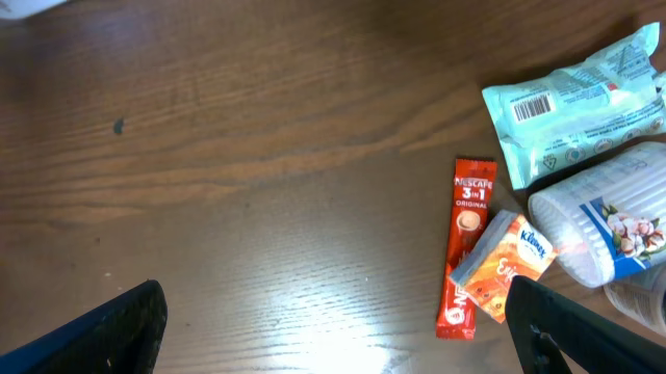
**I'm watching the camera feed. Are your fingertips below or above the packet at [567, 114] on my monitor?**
The fingertips appear below the packet at [567, 114] in the image.

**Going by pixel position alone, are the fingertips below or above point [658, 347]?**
The fingertips appear above point [658, 347] in the image.

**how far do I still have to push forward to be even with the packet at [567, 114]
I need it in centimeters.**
Close to 18.2 cm.

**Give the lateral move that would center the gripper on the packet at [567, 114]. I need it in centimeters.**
Just about 17.9 cm right.

